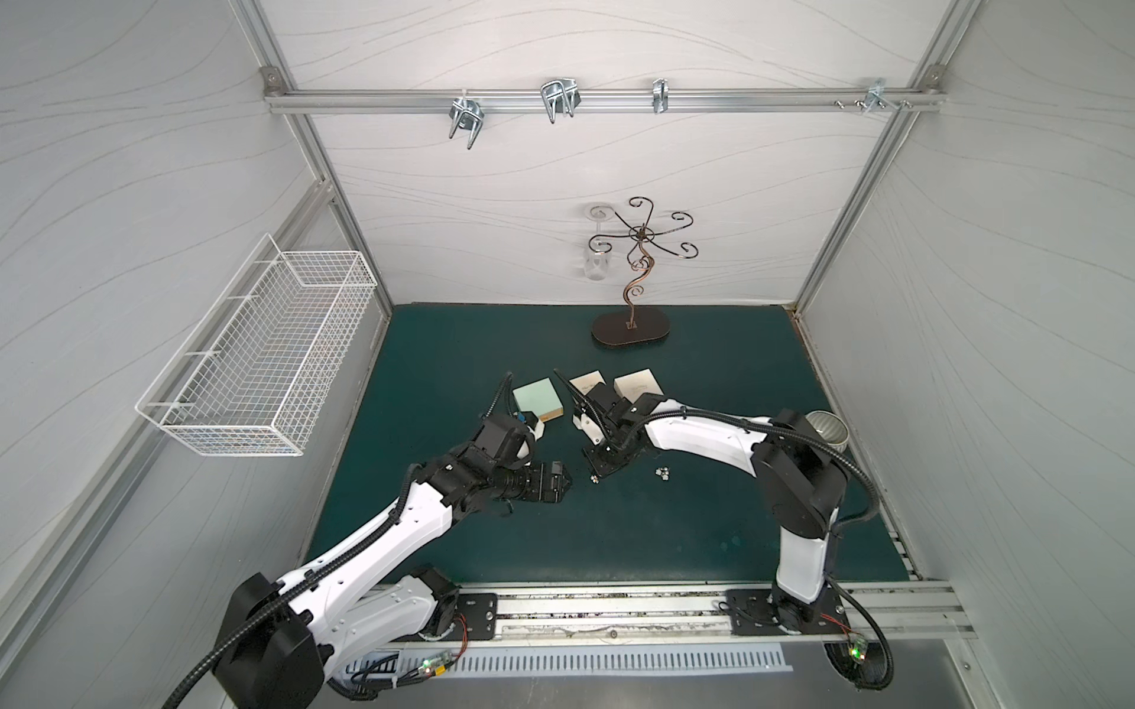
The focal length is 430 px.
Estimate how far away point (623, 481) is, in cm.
92.3
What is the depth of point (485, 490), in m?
0.584
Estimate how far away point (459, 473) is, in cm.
57.1
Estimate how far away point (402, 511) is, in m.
0.505
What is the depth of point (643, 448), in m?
0.665
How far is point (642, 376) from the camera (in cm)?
103.3
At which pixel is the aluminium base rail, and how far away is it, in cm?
(868, 612), 72.7 cm
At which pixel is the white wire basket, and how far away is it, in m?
(309, 312), 0.782 m
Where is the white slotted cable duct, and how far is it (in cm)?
(756, 660), 71.7 cm
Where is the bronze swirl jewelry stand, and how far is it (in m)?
(643, 250), 0.988 m
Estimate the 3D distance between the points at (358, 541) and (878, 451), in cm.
104.2
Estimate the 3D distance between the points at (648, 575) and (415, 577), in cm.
41.0
